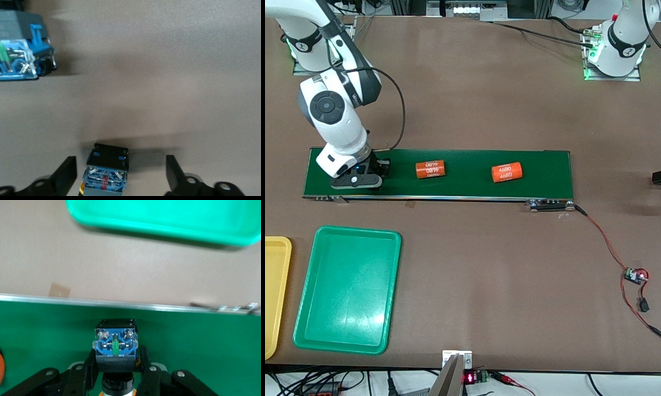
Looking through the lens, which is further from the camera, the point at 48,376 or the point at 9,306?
the point at 9,306

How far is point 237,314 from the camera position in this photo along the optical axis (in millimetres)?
160

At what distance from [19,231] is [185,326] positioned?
253 mm

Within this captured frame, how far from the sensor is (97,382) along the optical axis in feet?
0.564

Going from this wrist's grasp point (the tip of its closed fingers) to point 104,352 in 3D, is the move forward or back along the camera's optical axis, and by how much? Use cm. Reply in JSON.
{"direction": "back", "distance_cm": 3.6}

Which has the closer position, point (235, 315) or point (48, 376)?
point (48, 376)

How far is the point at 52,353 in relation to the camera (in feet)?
0.537

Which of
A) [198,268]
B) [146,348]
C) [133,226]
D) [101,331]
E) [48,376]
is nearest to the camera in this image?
[48,376]

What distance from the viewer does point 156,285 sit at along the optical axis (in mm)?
225

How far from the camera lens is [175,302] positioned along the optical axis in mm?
227

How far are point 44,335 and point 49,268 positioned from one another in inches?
4.14

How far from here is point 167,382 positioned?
0.352 ft

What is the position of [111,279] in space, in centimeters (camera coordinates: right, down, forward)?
(-2.8, -2.7, 22.5)

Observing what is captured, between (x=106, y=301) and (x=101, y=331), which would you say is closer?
(x=101, y=331)

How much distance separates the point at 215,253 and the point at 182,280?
6.0 centimetres

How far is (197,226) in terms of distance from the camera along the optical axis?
0.215 m

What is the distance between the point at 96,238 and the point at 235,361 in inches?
8.93

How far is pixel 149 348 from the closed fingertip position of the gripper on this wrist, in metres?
0.030

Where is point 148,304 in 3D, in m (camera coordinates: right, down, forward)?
(0.025, 0.009, 0.227)

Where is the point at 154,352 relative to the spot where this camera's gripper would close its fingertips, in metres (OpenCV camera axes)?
(0.034, -0.003, 0.002)

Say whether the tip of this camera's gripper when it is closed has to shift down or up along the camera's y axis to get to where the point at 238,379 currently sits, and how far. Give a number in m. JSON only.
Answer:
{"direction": "down", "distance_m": 0.028}

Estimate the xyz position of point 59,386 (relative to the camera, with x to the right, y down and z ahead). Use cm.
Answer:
(-4.9, 5.9, 10.4)

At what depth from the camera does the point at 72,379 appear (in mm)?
102

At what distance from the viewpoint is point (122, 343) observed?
128 millimetres

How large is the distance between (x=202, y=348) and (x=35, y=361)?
0.176 m

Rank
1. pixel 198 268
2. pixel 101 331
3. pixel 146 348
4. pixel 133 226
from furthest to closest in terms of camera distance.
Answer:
pixel 198 268, pixel 133 226, pixel 146 348, pixel 101 331

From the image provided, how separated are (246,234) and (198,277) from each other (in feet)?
0.256
